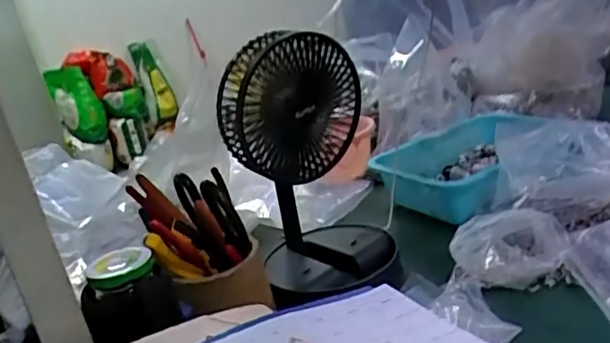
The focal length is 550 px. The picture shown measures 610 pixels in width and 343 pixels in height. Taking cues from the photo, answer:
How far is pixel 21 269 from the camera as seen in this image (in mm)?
362

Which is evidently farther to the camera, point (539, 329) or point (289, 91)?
point (289, 91)

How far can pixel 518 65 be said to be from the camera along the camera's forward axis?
847 millimetres

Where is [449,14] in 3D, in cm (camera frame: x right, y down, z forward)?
(21.5, -23.2, 82.0)

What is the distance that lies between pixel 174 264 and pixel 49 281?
7.09 inches

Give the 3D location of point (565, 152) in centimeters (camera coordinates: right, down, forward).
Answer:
(30.0, -2.2, 63.5)

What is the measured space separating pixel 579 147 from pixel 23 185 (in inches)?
22.33

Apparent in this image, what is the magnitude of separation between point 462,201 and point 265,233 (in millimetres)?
293

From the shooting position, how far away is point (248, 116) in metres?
0.571

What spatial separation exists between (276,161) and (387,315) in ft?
0.751

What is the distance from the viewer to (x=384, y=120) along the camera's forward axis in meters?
0.866

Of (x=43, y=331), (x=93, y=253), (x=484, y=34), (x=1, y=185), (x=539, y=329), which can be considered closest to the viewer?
(x=1, y=185)

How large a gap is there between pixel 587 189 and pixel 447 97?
0.963ft

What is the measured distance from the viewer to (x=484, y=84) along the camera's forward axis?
2.854 feet

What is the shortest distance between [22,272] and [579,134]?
1.869 ft

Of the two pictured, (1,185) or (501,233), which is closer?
(1,185)

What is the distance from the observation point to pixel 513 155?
642mm

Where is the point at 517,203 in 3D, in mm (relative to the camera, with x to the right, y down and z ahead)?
(238, 36, 620)

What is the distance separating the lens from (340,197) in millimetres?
839

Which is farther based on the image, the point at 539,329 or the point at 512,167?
the point at 512,167

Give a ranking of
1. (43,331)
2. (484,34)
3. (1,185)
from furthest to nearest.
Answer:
(484,34) → (43,331) → (1,185)

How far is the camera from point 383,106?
0.894 m

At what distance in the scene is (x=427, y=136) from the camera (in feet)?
2.576
